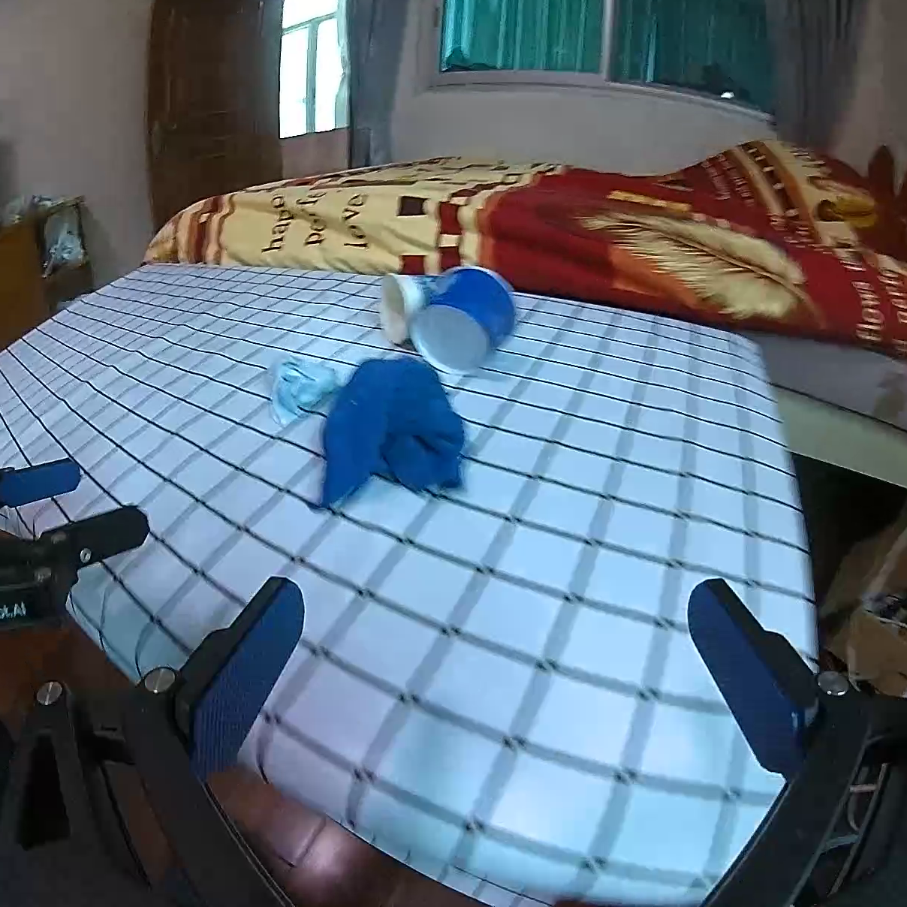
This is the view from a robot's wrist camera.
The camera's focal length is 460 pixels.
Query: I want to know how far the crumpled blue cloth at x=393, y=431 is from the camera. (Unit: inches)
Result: 10.1
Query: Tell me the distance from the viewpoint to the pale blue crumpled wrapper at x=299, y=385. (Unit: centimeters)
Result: 32.7
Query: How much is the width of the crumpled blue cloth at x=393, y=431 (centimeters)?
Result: 8.7
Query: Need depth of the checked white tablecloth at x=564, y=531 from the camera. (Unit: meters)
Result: 0.243
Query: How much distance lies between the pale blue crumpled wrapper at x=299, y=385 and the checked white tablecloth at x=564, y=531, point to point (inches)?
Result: 8.8
